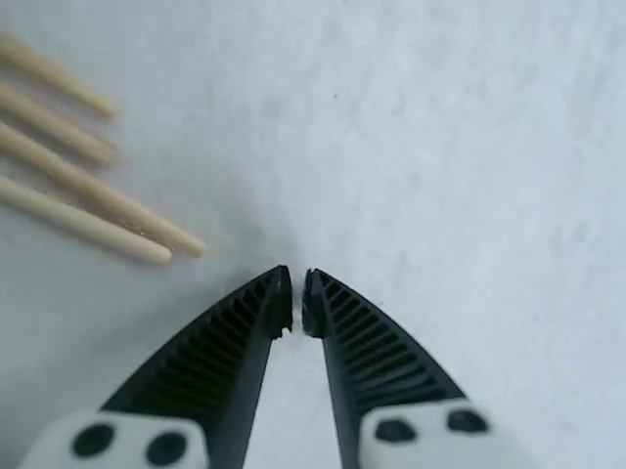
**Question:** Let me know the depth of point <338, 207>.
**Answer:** 15.0 centimeters.

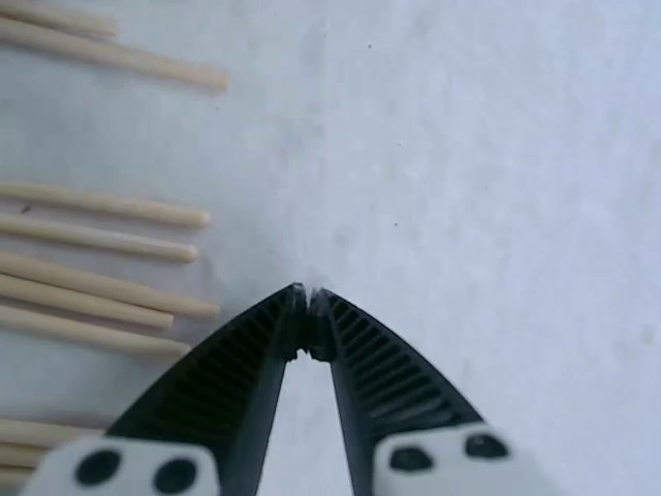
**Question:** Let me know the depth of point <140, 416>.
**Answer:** 8.6 centimeters.

